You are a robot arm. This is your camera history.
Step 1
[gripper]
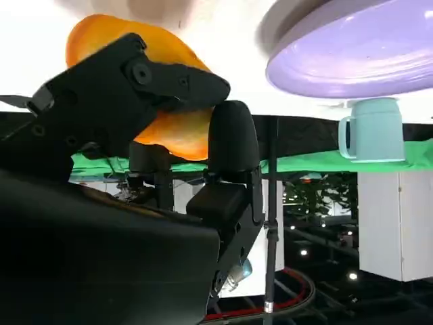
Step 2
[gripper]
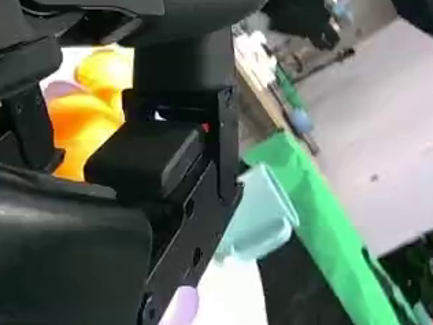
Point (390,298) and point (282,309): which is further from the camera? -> Point (390,298), by depth.
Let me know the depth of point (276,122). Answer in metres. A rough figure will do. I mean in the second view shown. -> About 2.2 m from the camera.
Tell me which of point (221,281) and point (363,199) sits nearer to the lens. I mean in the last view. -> The nearer one is point (221,281).
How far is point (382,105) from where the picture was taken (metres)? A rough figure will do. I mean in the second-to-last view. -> 0.4 m, roughly.
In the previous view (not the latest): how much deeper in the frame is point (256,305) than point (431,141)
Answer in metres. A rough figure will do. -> 2.7 m, approximately.
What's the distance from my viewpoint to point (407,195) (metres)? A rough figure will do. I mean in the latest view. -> Roughly 2.7 m.
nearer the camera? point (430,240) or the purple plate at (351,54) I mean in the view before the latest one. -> That would be the purple plate at (351,54).
